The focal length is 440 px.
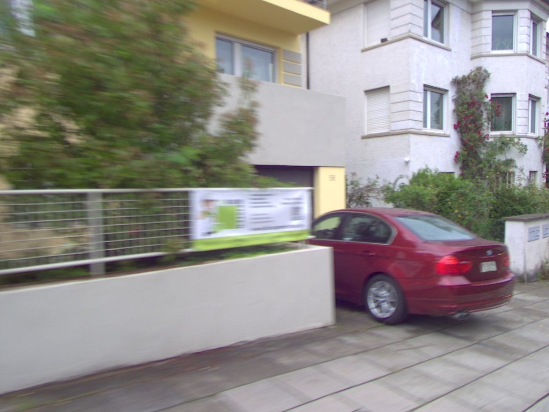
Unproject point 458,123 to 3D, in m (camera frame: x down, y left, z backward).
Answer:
(-2.99, -6.94, -16.53)

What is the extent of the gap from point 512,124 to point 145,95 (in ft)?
56.5

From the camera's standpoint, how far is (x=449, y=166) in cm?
1630

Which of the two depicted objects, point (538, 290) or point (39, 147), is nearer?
point (39, 147)

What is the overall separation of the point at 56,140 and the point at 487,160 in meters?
16.1

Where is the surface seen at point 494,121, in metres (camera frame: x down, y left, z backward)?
(-3.27, -8.90, -17.61)

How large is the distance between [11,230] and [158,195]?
1524mm

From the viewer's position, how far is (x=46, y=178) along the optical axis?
14.0 feet

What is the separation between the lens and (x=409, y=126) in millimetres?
14725

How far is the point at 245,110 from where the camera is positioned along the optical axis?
5.20 m

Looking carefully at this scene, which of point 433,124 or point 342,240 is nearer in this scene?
point 342,240

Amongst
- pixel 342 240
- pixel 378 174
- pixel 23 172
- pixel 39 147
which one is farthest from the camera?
pixel 378 174

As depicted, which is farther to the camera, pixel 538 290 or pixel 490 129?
pixel 490 129

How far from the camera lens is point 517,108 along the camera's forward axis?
1700cm

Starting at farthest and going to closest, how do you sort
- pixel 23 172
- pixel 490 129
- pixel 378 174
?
pixel 490 129, pixel 378 174, pixel 23 172

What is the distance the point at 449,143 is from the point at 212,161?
534 inches

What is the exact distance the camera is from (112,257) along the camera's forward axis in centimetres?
387

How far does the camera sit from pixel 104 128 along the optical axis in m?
4.06

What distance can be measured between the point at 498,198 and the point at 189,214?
10.8 m

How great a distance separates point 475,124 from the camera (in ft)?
54.6

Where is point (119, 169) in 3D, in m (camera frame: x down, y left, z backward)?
(-0.31, 1.37, -4.00)

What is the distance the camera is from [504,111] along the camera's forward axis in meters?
16.9

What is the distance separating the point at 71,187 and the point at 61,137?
87 cm
